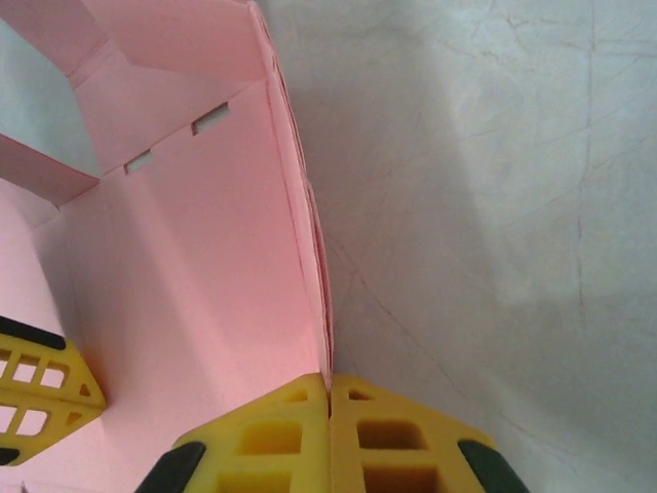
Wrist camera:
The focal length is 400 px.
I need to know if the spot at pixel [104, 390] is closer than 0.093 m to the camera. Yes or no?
no
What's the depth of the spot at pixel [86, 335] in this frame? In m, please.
approximately 0.195 m
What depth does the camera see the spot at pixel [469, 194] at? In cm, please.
approximately 10.0 cm
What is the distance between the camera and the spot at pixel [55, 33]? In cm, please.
approximately 16.8 cm
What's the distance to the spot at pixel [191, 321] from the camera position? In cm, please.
approximately 15.4 cm
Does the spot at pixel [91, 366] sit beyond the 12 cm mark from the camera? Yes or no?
yes
